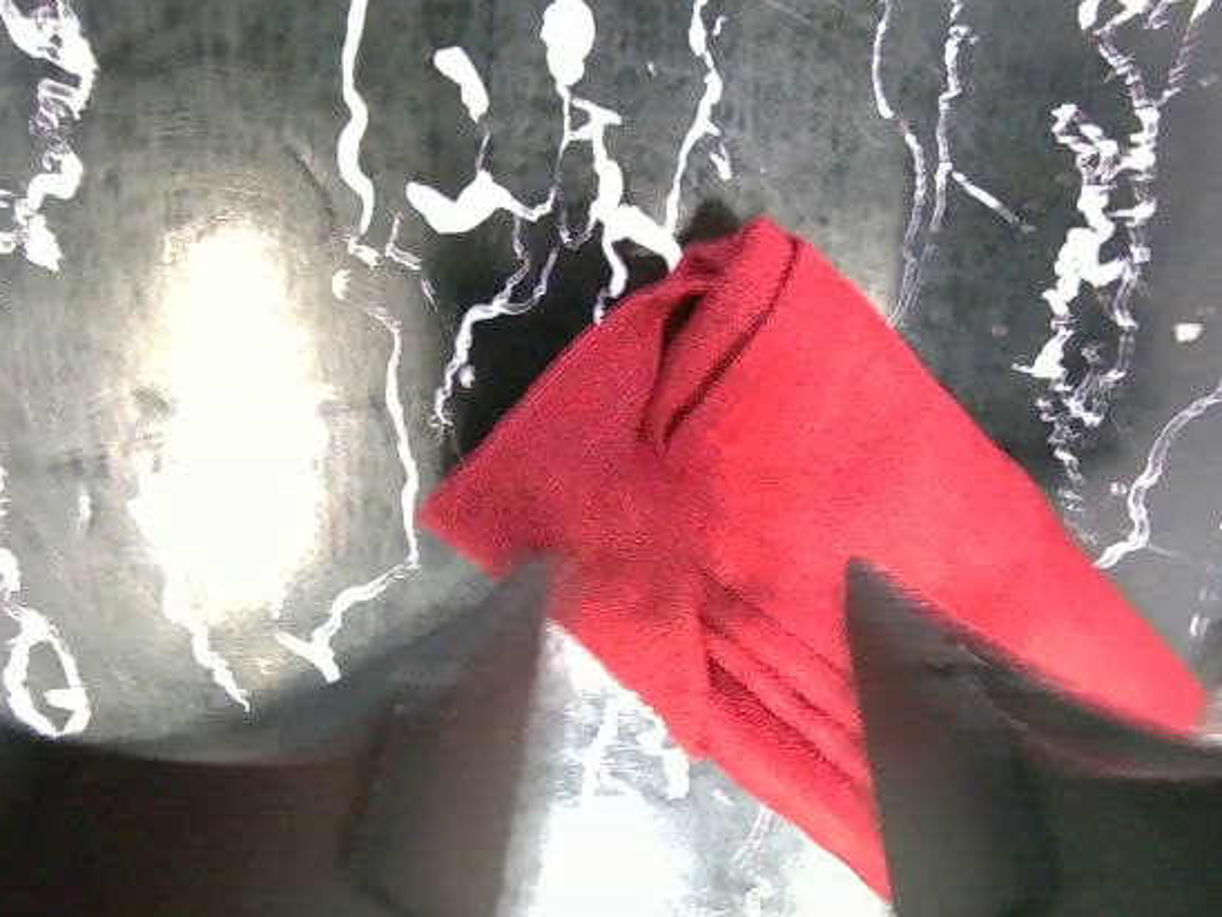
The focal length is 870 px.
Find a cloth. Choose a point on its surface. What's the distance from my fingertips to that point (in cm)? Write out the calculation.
Where the fingertips would meet: pixel (699, 578), depth ≈ 14.9 cm
Cloth: pixel (739, 436), depth ≈ 15.2 cm
Forward = object depth - fingertip depth = 15.2 - 14.9 = 0.3 cm
Right of the fingertips ≈ 0.7 cm
Down from the fingertips ≈ -2.4 cm
Distance = √(forward² + right² + down²) = √(0.3² + 0.7² + (-2.4)²) = 2.5 cm
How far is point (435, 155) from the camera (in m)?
0.150
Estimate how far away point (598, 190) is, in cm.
15.9
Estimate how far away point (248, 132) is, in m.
0.142
